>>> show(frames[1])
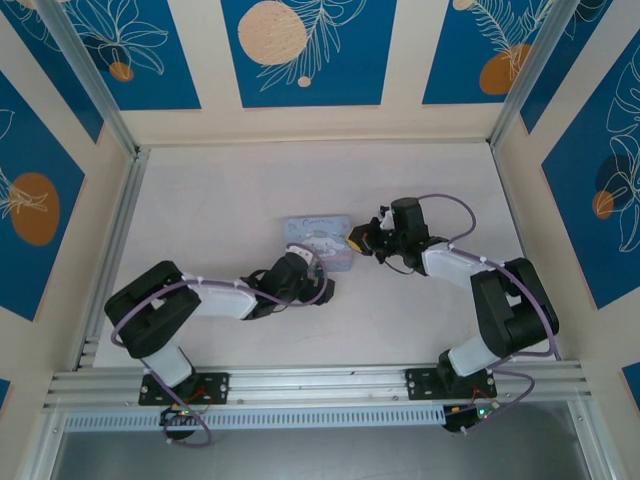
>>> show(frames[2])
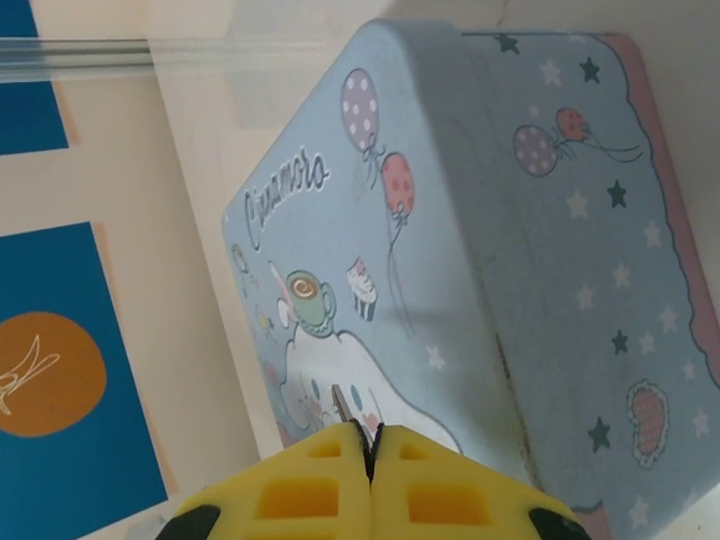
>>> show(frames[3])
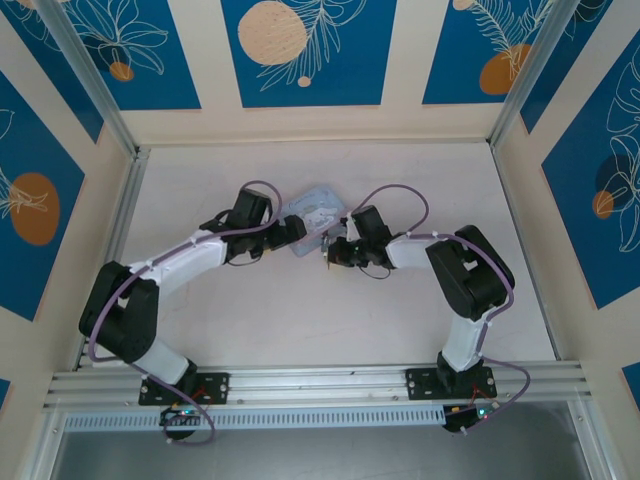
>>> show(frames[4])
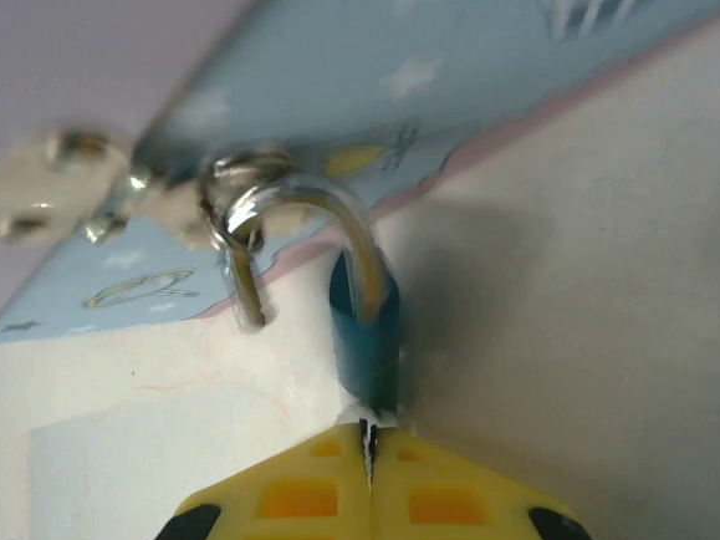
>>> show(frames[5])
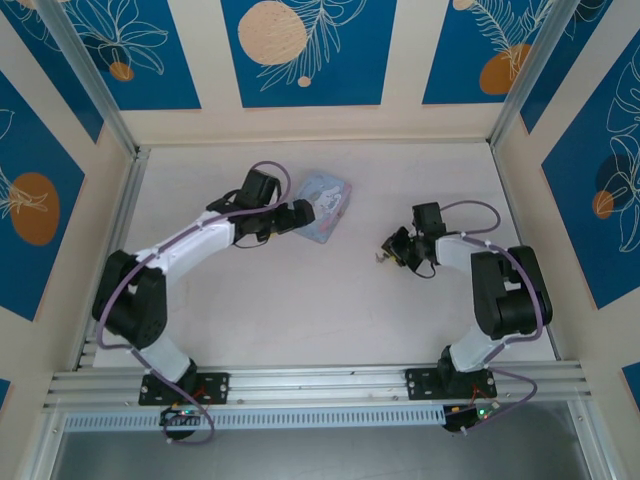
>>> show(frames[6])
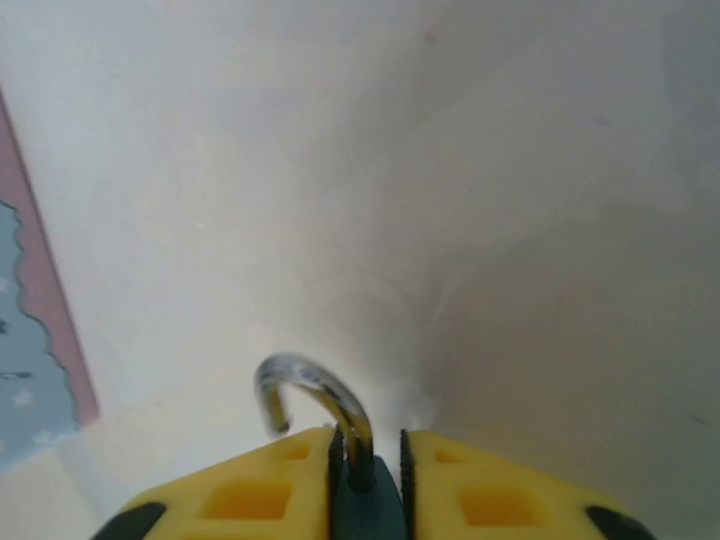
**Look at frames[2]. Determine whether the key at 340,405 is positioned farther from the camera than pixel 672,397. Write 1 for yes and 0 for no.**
1

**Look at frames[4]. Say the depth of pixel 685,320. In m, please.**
0.067 meters

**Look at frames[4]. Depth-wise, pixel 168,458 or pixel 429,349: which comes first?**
pixel 429,349

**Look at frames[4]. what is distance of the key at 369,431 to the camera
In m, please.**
0.087 meters

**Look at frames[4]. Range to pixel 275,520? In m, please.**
0.060 meters

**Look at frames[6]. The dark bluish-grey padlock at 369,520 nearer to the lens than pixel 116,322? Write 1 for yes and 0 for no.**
1

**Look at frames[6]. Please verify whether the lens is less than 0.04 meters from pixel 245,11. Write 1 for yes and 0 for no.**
0

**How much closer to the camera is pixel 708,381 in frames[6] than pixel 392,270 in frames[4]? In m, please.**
0.034 meters

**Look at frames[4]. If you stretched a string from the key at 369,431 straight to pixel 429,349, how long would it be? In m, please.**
0.020 meters

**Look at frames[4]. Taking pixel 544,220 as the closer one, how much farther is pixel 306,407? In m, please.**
0.039 meters

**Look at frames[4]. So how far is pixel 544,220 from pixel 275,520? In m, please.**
0.060 meters

